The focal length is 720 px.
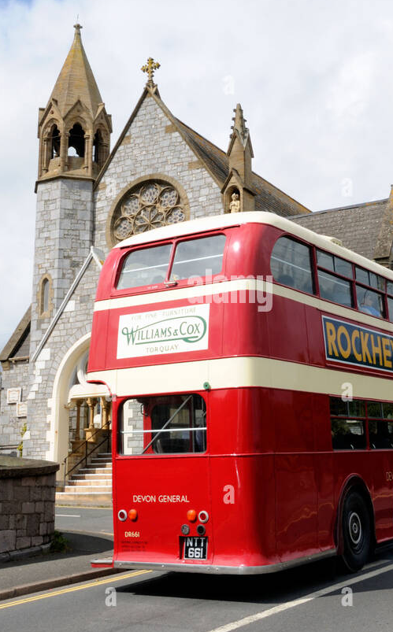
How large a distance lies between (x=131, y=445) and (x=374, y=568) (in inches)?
154

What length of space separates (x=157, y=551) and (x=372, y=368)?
4153mm

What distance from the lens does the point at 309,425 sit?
28.9 feet

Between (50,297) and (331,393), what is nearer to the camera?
(331,393)

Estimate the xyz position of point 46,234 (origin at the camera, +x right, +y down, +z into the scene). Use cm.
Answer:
(-543, -296, 2638)

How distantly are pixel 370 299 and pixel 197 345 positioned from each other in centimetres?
374

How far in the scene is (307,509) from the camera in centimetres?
859

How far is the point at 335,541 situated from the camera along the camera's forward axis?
910cm

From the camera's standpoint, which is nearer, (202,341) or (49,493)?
(202,341)

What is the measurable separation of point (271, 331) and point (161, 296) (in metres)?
1.51

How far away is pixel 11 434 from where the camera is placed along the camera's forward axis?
82.9 feet

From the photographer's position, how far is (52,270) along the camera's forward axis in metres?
25.8

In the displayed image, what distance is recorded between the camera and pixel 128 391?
8.99 meters

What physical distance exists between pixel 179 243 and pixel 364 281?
130 inches

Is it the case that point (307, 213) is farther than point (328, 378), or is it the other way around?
point (307, 213)

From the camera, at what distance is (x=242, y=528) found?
7.84 meters

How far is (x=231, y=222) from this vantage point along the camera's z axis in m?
8.63

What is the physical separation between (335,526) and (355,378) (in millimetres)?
2046

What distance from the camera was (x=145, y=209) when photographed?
25.6 meters

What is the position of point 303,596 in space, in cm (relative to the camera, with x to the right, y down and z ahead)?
(124, 325, 825)

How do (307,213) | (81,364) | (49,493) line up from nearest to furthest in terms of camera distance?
(49,493) → (81,364) → (307,213)

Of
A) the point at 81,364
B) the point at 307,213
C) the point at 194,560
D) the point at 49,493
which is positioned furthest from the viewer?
the point at 307,213

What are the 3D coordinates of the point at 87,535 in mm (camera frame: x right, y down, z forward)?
(-2049, 4123, 13556)
